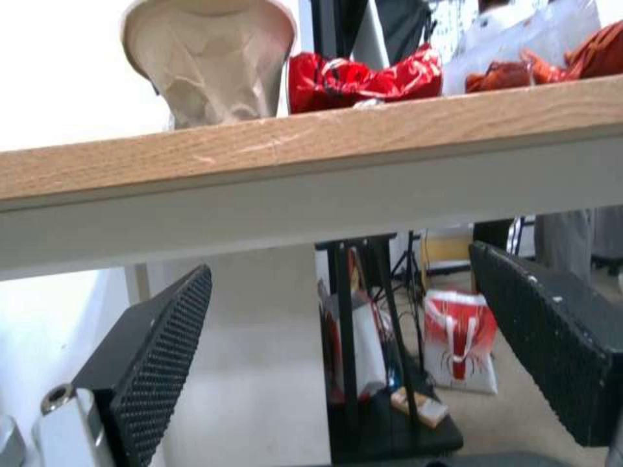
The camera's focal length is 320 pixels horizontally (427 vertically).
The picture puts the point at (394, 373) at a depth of 1315 mm.
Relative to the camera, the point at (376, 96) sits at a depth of 249 mm.
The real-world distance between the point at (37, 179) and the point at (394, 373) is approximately 1313 mm.
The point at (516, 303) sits 96 mm from the camera.
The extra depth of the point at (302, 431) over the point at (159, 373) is 830 mm.
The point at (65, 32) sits 808 mm from the camera.
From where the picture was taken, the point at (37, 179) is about 186 mm away.
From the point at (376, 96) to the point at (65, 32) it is 945 mm.
